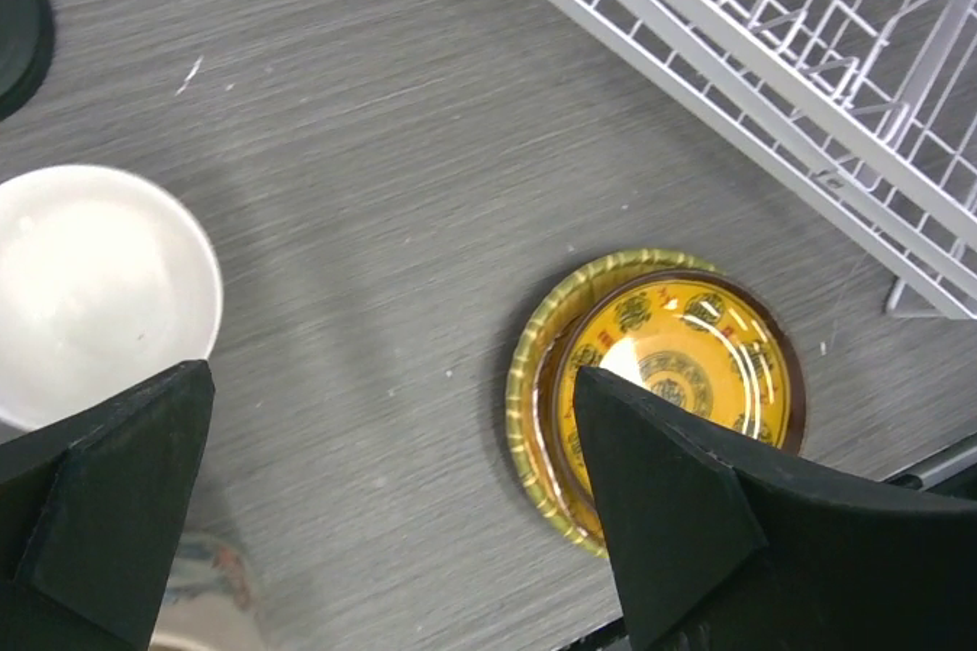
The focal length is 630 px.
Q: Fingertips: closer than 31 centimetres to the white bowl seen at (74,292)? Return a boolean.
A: True
